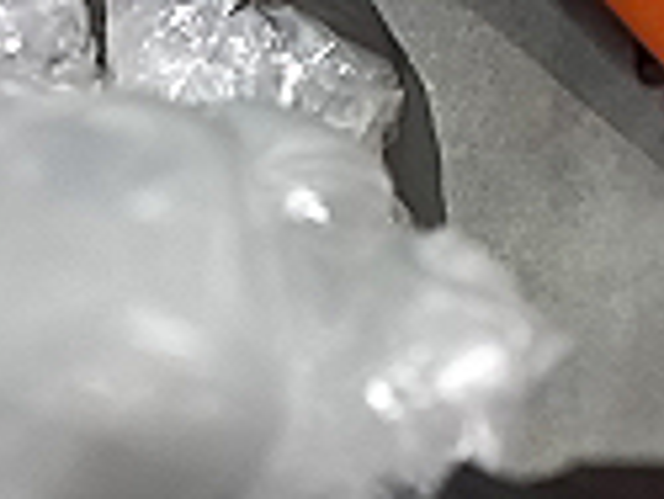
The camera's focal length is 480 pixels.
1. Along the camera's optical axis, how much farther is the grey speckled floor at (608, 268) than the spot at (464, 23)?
Depth difference is 30.7 cm.
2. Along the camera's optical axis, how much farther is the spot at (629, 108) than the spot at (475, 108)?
Depth difference is 30.5 cm.
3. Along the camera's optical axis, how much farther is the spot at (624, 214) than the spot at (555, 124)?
Depth difference is 17.3 cm.
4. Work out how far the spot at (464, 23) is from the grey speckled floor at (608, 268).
Roughly 69.7 cm.
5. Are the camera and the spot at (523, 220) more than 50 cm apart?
yes
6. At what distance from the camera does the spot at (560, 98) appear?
It's 107.0 cm away.
